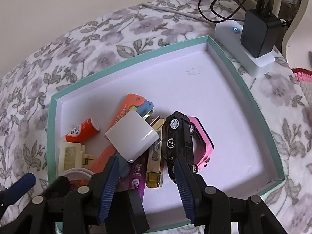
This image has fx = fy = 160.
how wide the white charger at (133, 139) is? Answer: 4.1 cm
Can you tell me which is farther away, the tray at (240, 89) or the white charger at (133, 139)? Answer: the tray
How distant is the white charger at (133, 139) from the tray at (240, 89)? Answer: 15.2 cm
